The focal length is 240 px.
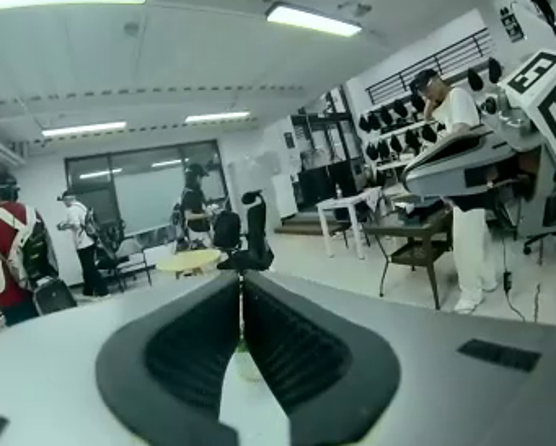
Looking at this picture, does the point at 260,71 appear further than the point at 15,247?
Yes

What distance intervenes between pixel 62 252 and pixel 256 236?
383.9 centimetres

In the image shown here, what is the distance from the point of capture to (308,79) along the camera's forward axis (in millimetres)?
4016

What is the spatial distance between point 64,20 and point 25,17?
1.098ft

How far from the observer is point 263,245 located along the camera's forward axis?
8.952 feet

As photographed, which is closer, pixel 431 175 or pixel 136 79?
pixel 431 175

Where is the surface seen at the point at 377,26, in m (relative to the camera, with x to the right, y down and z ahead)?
(1.479, -2.515, 2.588)

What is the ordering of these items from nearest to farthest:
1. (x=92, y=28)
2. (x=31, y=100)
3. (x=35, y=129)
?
1. (x=92, y=28)
2. (x=31, y=100)
3. (x=35, y=129)

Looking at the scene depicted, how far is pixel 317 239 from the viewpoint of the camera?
4.615 meters

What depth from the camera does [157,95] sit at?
9.550ft

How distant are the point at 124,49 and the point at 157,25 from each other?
502mm

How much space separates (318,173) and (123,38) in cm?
288.9

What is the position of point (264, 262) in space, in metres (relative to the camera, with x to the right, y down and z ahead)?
(-0.136, 0.424, 2.744)

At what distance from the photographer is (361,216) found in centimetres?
335.4

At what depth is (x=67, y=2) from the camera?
0.692m

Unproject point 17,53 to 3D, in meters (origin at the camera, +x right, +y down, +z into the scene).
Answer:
(-2.398, -1.386, 1.125)

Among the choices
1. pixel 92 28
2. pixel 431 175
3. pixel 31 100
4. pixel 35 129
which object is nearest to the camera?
pixel 431 175

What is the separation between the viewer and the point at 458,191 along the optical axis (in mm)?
208

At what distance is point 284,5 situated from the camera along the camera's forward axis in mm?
1436

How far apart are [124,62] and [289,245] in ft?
12.783

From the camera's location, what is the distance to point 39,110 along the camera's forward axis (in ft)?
6.625

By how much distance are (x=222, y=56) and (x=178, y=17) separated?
0.966 meters

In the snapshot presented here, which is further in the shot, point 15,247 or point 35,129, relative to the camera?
point 35,129
